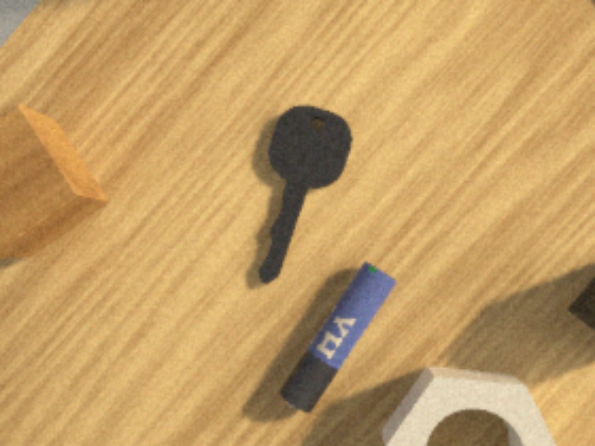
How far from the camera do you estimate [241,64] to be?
0.788 ft

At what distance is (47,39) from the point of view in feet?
0.80

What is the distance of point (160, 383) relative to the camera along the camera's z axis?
23.8 centimetres

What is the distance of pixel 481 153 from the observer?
0.24 m

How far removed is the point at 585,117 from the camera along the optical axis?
235mm

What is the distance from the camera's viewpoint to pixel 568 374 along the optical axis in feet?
0.76

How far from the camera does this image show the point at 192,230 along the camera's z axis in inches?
9.41

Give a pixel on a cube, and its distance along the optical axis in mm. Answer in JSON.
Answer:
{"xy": [20, 183], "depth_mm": 212}

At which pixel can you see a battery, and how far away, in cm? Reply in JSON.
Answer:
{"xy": [336, 338], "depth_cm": 22.5}

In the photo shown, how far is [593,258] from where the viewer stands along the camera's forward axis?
0.766 ft
